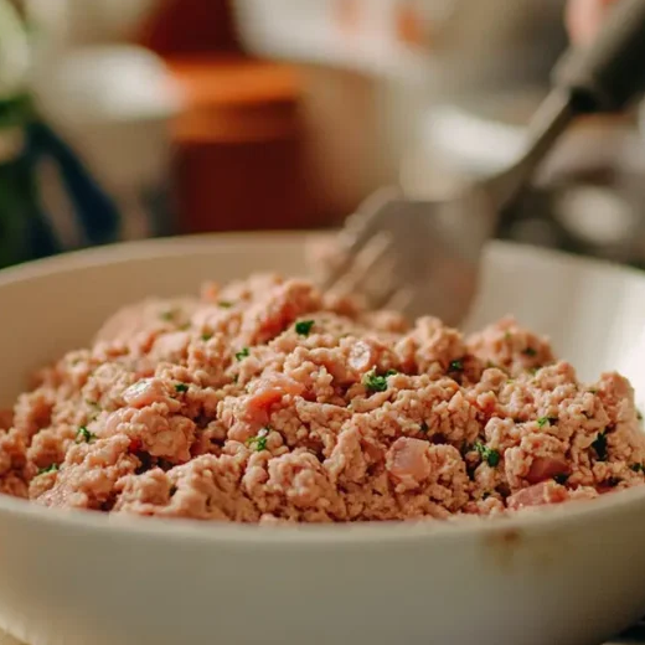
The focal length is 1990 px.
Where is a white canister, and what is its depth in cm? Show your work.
Pixel: (111, 132)
Edge pixels: (103, 45), (123, 238)
Apparent span = √((123 - 103)² + (238 - 45)²) = 194 px
Physical span ≈ 9.5 cm
Distance from the camera = focal length × physical span / apparent span = 1990 × 9.5 / 194 = 97.4 cm
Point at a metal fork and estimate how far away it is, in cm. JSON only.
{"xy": [468, 222], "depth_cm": 72.3}
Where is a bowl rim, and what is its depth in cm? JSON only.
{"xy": [280, 530], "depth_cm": 50.4}
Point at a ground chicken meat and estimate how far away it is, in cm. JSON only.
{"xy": [295, 421], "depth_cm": 57.5}
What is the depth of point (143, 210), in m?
0.97
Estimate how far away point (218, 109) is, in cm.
124.7
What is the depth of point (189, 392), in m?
0.59
